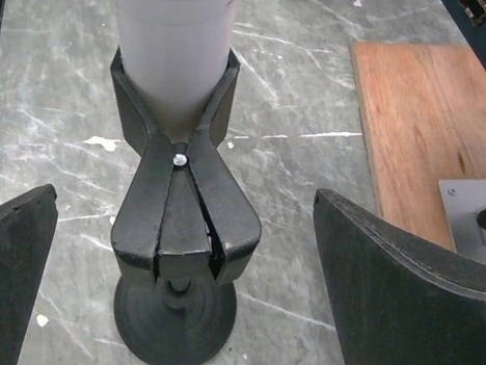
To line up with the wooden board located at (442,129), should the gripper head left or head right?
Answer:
Right.
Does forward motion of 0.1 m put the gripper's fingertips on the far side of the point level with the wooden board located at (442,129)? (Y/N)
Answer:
N.
